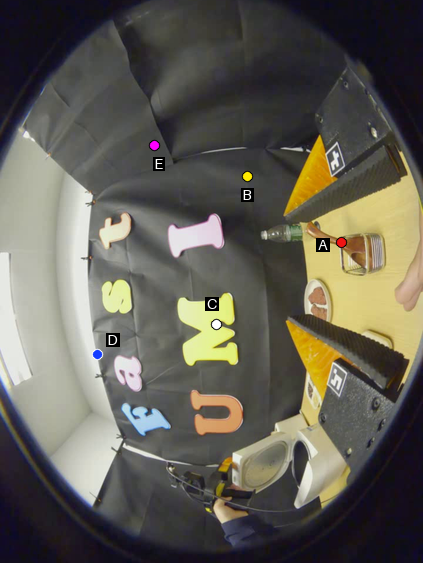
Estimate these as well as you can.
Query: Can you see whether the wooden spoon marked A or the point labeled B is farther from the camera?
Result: The point labeled B, it's more distant.
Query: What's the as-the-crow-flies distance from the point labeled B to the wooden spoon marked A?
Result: About 0.687 meters apart.
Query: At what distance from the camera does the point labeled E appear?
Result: 0.716 meters from the camera.
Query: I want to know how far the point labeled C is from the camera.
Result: 0.885 meters from the camera.
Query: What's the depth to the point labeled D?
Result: Roughly 0.999 meters from the viewpoint.
